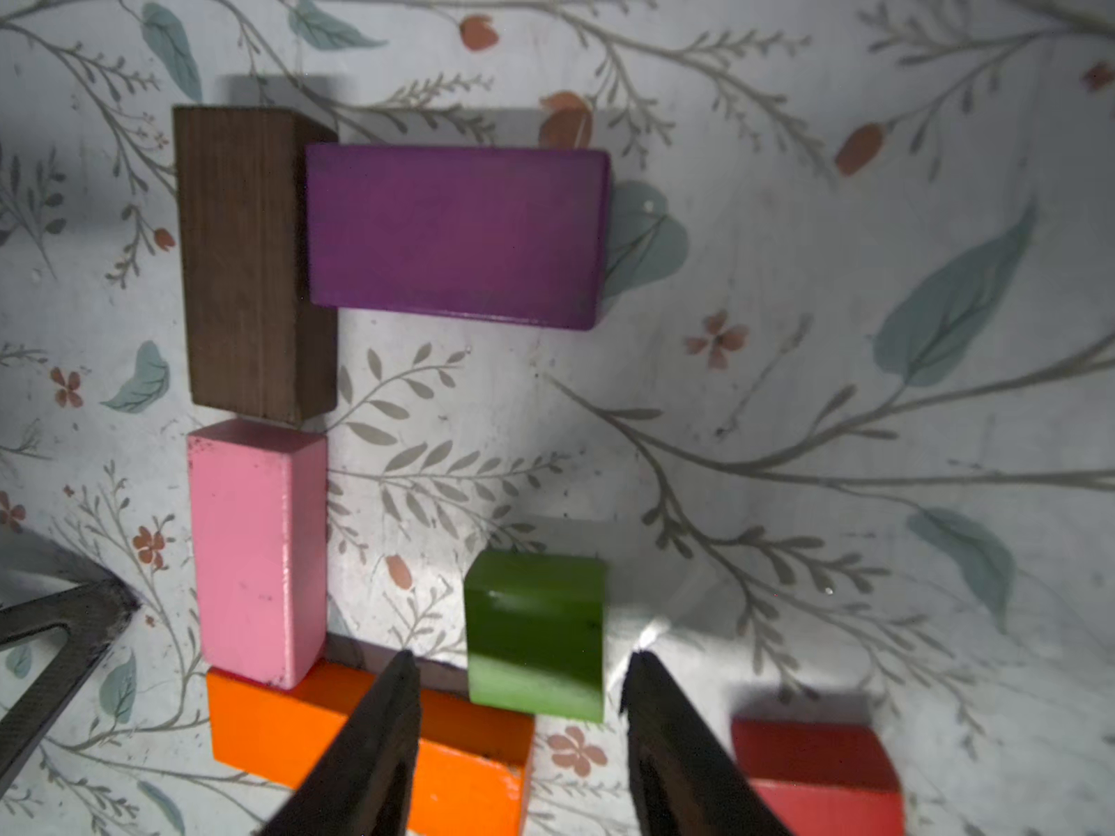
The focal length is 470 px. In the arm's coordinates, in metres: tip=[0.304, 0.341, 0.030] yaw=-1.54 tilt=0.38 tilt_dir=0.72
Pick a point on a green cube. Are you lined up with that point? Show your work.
Green cube: pixel (536, 629)
Going straight down, the gripper lands at: (537, 659)
Offset right in the image: about 0.000 m
Offset up in the image: about 0.007 m
Image right, in the arm's axes = (cos(yaw), sin(yaw)) = (cos(-1.54), sin(-1.54)) = (0.031, -1.000)
Image up, in the arm's axes = (-sin(yaw), cos(yaw)) = (1.000, 0.031)
Move = offset right * image right + offset up * image up = 0.000 * (0.031, -1.000) + 0.007 * (1.000, 0.031) = (0.007, 0.000) m
Target = tip + move = (0.304, 0.341) + (0.007, 0.000) = (0.311, 0.341) m
Distance to move = sqrt(0.007^2 + 0.000^2) = 0.007 m
Lined up (within 0.02 m)? 0.007 < 0.02, so yes
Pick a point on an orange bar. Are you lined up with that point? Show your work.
Orange bar: pixel (285, 730)
Going straight down, the gripper lands at: (537, 659)
Offset right in the image: about -0.068 m
Offset up in the image: about -0.034 m
Image right, in the arm's axes = (cos(yaw), sin(yaw)) = (cos(-1.54), sin(-1.54)) = (0.031, -1.000)
Image up, in the arm's axes = (-sin(yaw), cos(yaw)) = (1.000, 0.031)
Move = offset right * image right + offset up * image up = -0.068 * (0.031, -1.000) + (-0.034) * (1.000, 0.031) = (-0.036, 0.067) m
Target = tip + move = (0.304, 0.341) + (-0.036, 0.067) = (0.268, 0.408) m
Distance to move = sqrt((-0.036)^2 + 0.067^2) = 0.076 m
Lined up (within 0.02 m)? 0.076 >= 0.02, so no
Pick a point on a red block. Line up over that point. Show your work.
Red block: pixel (814, 774)
Going straight down, the gripper lands at: (537, 659)
Offset right in the image: about 0.057 m
Offset up in the image: about -0.017 m
Image right, in the arm's axes = (cos(yaw), sin(yaw)) = (cos(-1.54), sin(-1.54)) = (0.031, -1.000)
Image up, in the arm's axes = (-sin(yaw), cos(yaw)) = (1.000, 0.031)
Move = offset right * image right + offset up * image up = 0.057 * (0.031, -1.000) + (-0.017) * (1.000, 0.031) = (-0.015, -0.058) m
Target = tip + move = (0.304, 0.341) + (-0.015, -0.058) = (0.289, 0.283) m
Distance to move = sqrt((-0.015)^2 + (-0.058)^2) = 0.060 m
Lined up already (within 0.02 m)? 0.060 >= 0.02, so no
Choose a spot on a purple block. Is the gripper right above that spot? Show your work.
Purple block: pixel (456, 235)
Going straight down, the gripper lands at: (537, 659)
Offset right in the image: about -0.016 m
Offset up in the image: about 0.081 m
Image right, in the arm's axes = (cos(yaw), sin(yaw)) = (cos(-1.54), sin(-1.54)) = (0.031, -1.000)
Image up, in the arm's axes = (-sin(yaw), cos(yaw)) = (1.000, 0.031)
Move = offset right * image right + offset up * image up = -0.016 * (0.031, -1.000) + 0.081 * (1.000, 0.031) = (0.081, 0.019) m
Target = tip + move = (0.304, 0.341) + (0.081, 0.019) = (0.385, 0.360) m
Distance to move = sqrt(0.081^2 + 0.019^2) = 0.083 m
Lined up (within 0.02 m)? 0.083 >= 0.02, so no
